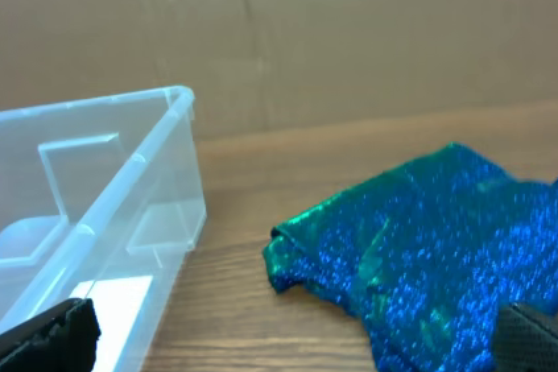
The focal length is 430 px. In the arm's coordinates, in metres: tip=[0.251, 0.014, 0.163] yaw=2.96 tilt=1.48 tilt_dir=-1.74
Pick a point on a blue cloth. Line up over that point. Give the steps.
Blue cloth: pixel (446, 240)
Where the gripper would land: below the picture
Error right in the picture ≈ 0.089 m
Error up in the picture ≈ 0.181 m
Picture right, in the arm's axes = (cos(yaw), sin(yaw)) = (cos(2.96), sin(2.96)) = (-0.984, 0.181)
Picture up, in the arm's axes = (-sin(yaw), cos(yaw)) = (-0.181, -0.984)
Move = error right × picture right + error up × picture up = 0.089 × (-0.984, 0.181) + 0.181 × (-0.181, -0.984) = (-0.120, -0.162) m
Goal = tip + move = (0.251, 0.014) + (-0.120, -0.162) = (0.131, -0.148) m
Distance to move = √((-0.120)² + (-0.162)²) = 0.202 m
Lined up to begin with (within 0.02 m)? 0.202 ≥ 0.02, so no
